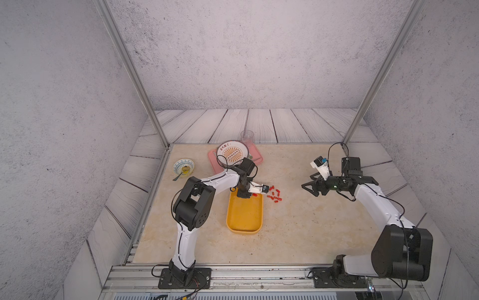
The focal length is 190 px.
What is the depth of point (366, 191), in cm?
56.8
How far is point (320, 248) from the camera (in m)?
0.825
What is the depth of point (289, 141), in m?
1.270
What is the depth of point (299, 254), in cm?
80.8
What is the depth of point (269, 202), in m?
0.969
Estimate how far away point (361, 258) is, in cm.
55.8
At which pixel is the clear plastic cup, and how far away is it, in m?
(247, 136), 1.223 m
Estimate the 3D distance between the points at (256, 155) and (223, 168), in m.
0.218
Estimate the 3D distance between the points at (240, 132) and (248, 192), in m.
0.446
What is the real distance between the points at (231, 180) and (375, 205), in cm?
44.2
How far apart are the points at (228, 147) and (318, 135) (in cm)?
59.1
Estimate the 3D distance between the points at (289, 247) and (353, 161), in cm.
45.2
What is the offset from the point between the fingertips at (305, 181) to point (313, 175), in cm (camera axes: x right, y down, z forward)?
3.9, -2.6, 0.9
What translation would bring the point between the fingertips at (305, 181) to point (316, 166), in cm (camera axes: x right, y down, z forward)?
1.7, -7.1, -8.4
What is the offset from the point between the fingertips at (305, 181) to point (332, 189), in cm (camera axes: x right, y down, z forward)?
7.2, 1.8, -10.0
